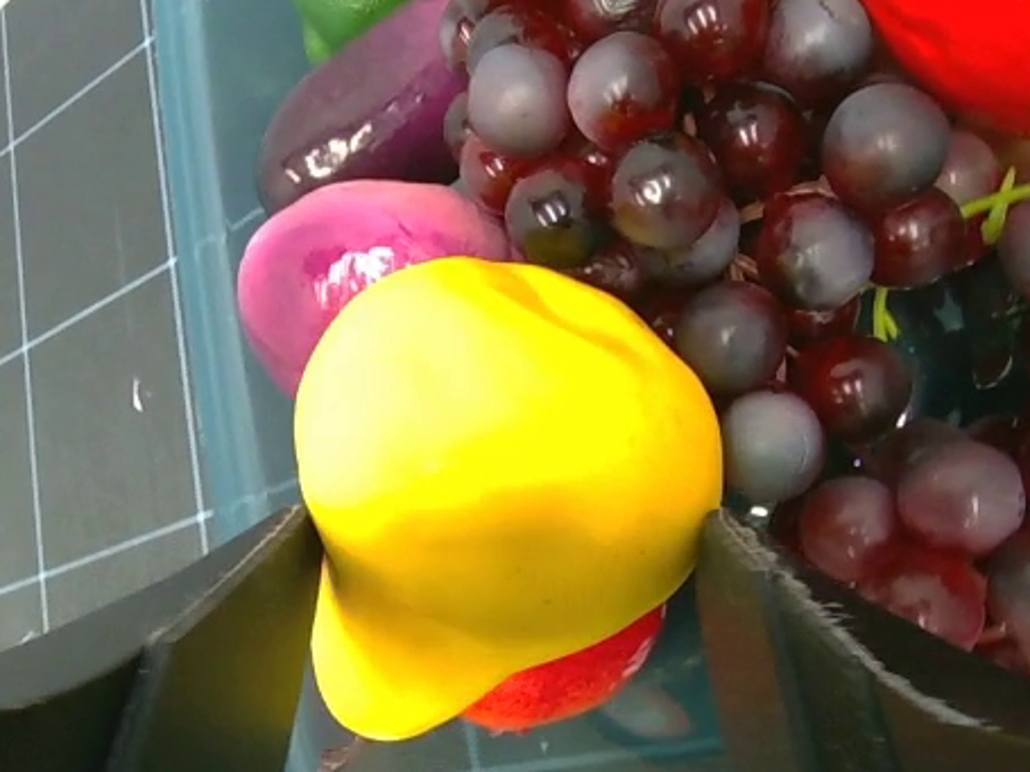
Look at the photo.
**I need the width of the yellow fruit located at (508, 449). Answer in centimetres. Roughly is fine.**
6 cm

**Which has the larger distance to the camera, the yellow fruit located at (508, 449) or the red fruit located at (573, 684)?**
the red fruit

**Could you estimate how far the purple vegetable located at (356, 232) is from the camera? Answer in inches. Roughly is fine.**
8 in

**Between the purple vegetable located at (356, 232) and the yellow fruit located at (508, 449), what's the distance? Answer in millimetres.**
88 mm

